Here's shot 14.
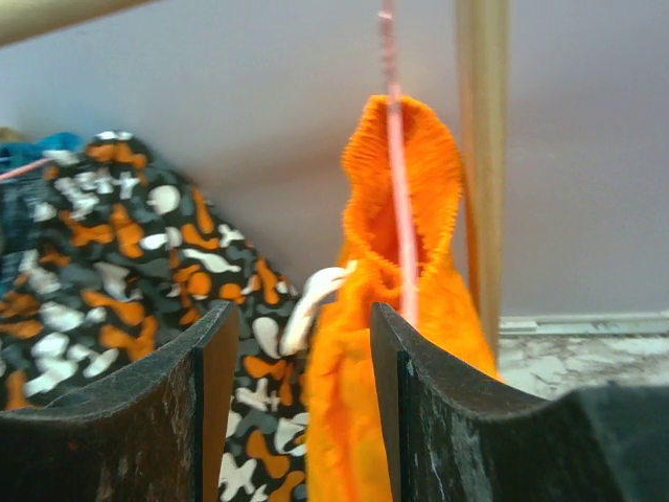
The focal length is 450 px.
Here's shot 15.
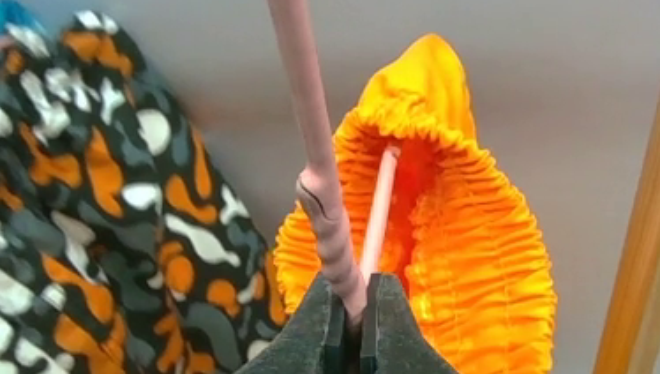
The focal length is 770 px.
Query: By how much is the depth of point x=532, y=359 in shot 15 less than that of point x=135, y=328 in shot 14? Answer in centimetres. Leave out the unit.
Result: 18.0
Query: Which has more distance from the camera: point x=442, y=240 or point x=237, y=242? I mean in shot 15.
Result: point x=237, y=242
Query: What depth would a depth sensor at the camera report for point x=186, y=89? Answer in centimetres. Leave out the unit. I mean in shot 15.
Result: 56.7
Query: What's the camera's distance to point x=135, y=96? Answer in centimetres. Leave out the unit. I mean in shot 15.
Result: 53.5
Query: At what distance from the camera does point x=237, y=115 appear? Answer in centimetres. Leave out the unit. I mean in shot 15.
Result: 57.3
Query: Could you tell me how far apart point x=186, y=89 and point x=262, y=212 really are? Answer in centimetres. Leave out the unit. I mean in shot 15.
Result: 12.5
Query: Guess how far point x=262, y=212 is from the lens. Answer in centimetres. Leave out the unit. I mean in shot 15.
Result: 63.6
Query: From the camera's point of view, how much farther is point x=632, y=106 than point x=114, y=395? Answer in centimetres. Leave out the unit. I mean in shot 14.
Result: 32.7
